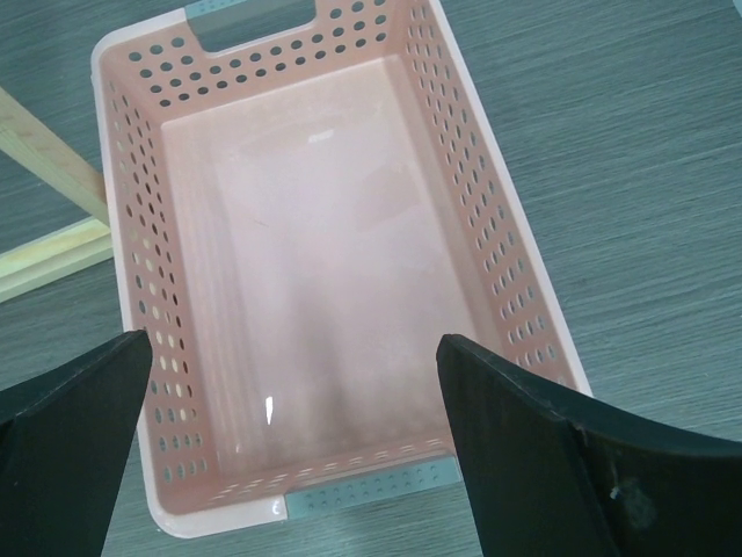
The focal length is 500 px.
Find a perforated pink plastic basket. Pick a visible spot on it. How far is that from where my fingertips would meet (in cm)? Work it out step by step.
Where the fingertips would meet: at (289, 346), depth ≈ 14.9 cm
Perforated pink plastic basket: at (325, 243), depth ≈ 34.3 cm
Forward = object depth - fingertip depth = 34.3 - 14.9 = 19.4 cm
Right of the fingertips ≈ 2.0 cm
Down from the fingertips ≈ -4.7 cm
Straight-line distance = √(forward² + right² + down²) = √(19.4² + 2.0² + (-4.7)²) = 20.1 cm
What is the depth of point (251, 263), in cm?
34.7
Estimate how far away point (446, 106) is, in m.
0.300
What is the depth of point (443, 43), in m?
0.279
